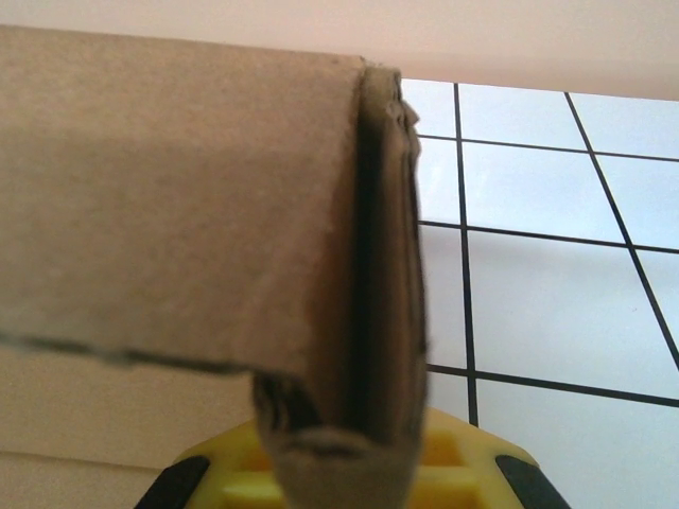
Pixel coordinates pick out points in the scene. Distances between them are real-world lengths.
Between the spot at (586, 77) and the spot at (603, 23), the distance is 4.4 centimeters.
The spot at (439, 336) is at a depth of 21.0 centimeters.
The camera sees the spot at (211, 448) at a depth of 6.7 centimeters.
